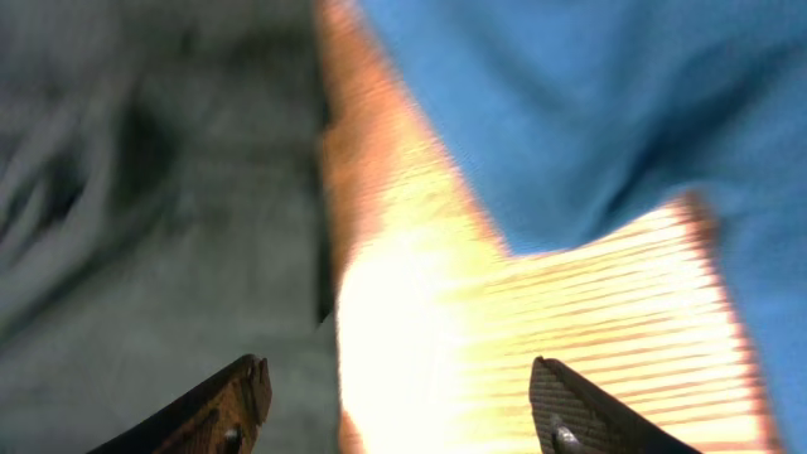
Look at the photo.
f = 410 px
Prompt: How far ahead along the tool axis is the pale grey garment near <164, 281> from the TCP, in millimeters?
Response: 111 mm

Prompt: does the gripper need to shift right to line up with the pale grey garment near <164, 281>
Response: no

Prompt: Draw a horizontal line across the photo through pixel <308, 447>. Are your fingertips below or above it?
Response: above

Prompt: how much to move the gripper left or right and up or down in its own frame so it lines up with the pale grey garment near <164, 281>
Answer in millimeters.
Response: left by 125 mm, down by 46 mm

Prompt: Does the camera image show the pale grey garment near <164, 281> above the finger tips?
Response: yes

